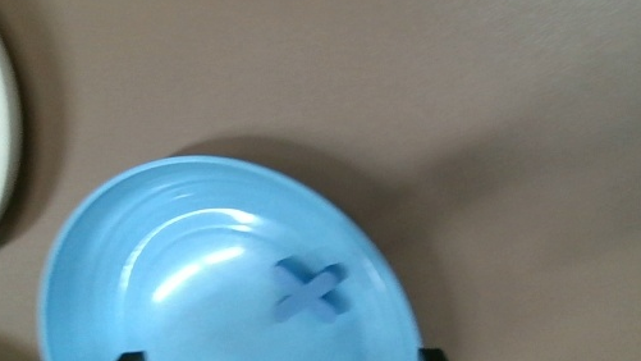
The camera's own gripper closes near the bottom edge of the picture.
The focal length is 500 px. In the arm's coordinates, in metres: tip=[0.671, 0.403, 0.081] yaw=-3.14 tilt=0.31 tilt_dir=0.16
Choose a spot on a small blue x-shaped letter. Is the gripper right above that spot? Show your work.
Small blue x-shaped letter: pixel (311, 288)
Where the gripper would land: (336, 286)
Error right in the image ≈ -0.012 m
Error up in the image ≈ -0.002 m
Image right, in the arm's axes = (cos(yaw), sin(yaw)) = (cos(-3.14), sin(-3.14)) = (-1.000, -0.002)
Image up, in the arm's axes = (-sin(yaw), cos(yaw)) = (0.002, -1.000)
Move = error right · image right + error up · image up = -0.012 · (-1.000, -0.002) + (-0.002) · (0.002, -1.000) = (0.012, 0.002) m
Target = tip + move = (0.671, 0.403) + (0.012, 0.002) = (0.683, 0.405) m
Length of the move = √(0.012² + 0.002²) = 0.012 m
Lined up (within 0.02 m)? 0.012 < 0.02, so yes
